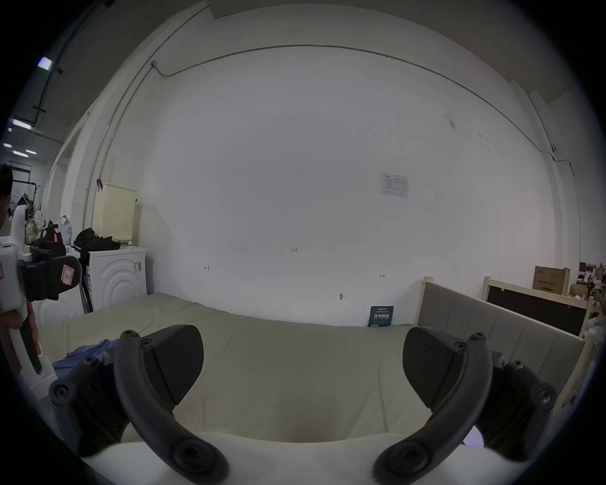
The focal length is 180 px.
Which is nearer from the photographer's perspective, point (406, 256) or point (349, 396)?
point (349, 396)

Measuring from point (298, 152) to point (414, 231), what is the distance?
0.996 metres

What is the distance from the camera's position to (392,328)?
1000 mm

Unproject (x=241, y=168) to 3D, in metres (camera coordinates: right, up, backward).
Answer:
(-0.447, 0.537, -1.184)

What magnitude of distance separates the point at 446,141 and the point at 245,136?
1747 millimetres

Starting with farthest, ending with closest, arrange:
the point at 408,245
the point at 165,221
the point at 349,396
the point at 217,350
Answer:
the point at 165,221 > the point at 408,245 > the point at 217,350 > the point at 349,396

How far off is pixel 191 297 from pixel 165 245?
49.1cm

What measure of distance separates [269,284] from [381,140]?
4.379ft

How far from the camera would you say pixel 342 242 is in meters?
1.145

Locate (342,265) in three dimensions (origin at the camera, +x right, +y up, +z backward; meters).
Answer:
(0.259, -0.146, -1.142)

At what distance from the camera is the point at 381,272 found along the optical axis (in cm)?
112.8

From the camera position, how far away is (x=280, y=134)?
1172 mm

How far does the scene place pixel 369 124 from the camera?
1141 mm

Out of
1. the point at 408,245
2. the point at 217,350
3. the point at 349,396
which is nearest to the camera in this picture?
the point at 349,396

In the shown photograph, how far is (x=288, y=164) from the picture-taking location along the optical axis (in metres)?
1.167

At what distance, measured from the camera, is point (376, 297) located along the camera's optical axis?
1127 millimetres

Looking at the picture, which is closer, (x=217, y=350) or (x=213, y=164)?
(x=217, y=350)

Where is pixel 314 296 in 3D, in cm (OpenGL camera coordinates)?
(7.3, -35.9, -114.7)

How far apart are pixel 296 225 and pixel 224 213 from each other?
521 millimetres

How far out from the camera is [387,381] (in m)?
0.502

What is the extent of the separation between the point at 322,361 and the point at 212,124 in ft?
6.065

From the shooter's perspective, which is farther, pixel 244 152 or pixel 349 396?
pixel 244 152

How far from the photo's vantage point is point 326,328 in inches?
40.03
